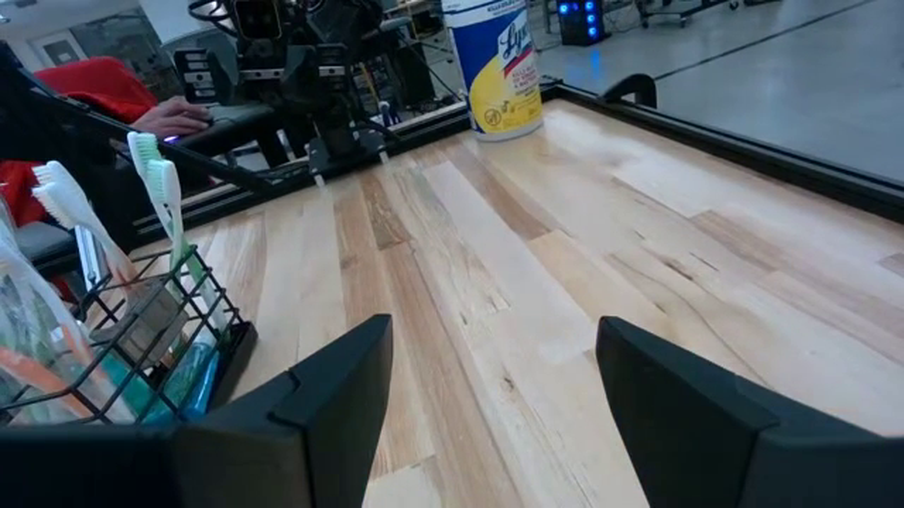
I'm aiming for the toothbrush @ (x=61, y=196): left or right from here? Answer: left
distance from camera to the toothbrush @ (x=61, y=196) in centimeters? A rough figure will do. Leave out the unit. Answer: 28
